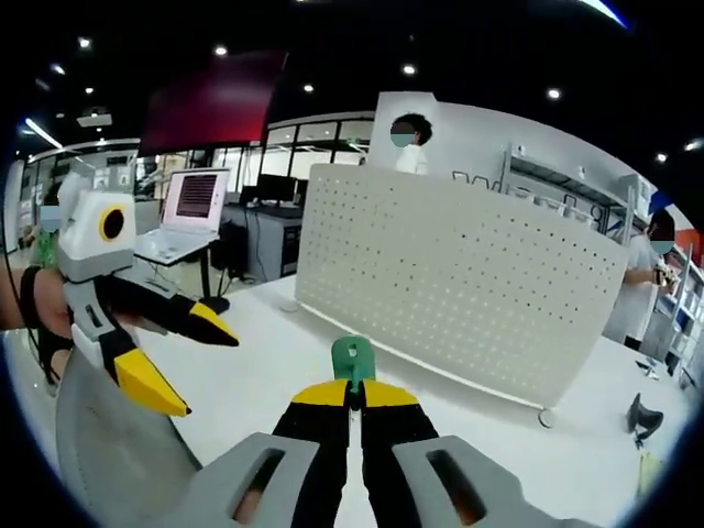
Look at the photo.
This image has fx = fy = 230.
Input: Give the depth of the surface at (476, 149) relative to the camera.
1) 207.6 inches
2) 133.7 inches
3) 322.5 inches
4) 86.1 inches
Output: 4)
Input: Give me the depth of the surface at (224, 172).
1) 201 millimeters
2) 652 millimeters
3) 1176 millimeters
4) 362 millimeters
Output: 2)
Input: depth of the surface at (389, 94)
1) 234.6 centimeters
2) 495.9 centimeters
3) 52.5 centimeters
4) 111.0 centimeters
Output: 1)
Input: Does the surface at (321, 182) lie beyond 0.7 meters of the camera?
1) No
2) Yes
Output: 1)
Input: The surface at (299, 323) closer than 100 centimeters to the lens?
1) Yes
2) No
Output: 1)
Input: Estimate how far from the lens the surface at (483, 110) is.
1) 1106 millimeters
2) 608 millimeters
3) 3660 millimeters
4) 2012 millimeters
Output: 4)
